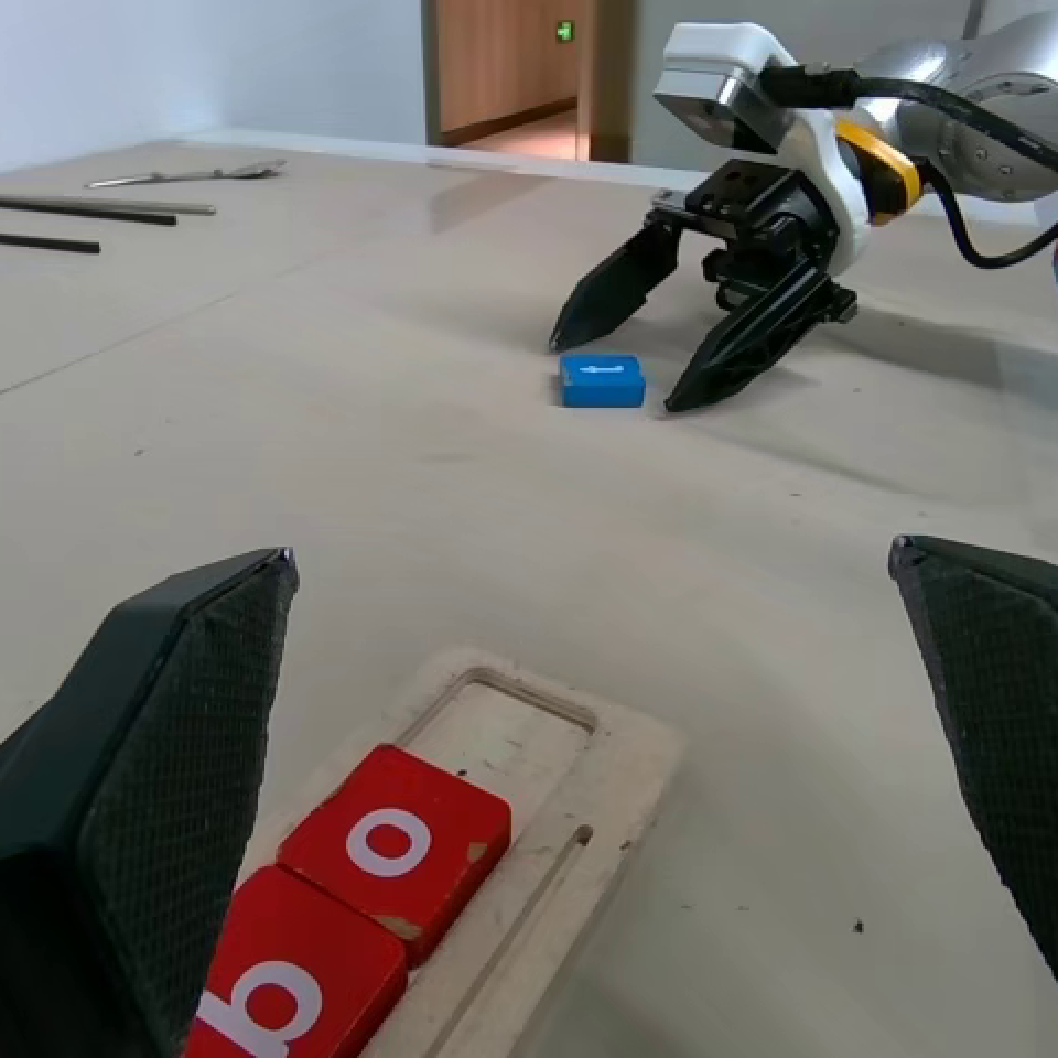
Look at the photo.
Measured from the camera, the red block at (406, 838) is 15.2 centimetres away.
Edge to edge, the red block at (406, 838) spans 3.1 centimetres.
